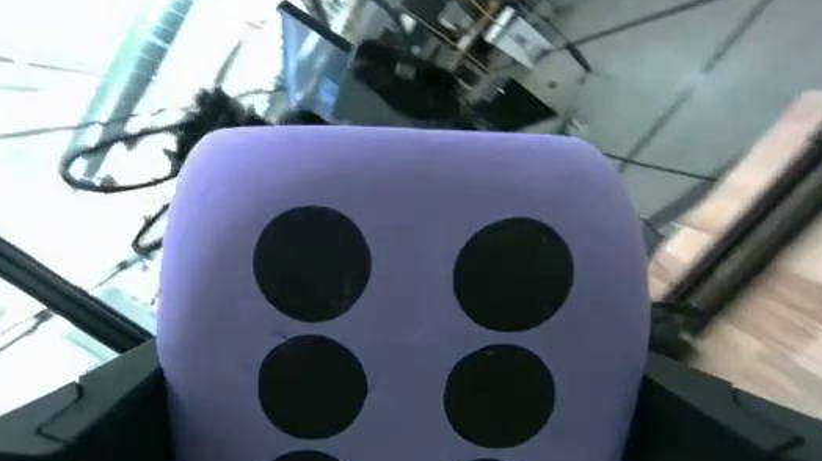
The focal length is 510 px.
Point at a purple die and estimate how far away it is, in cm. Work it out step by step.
Position in the image: (403, 325)
Endpoints: (159, 330), (647, 330)
Apparent span = 647 − 159 = 488 px
Real span ≈ 7.4 cm
Depth = focal length × real span ÷ apparent span = 510 × 7.4 ÷ 488 = 7.7 cm
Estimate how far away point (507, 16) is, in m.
5.109
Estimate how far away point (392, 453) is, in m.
0.079
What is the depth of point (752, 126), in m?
2.105
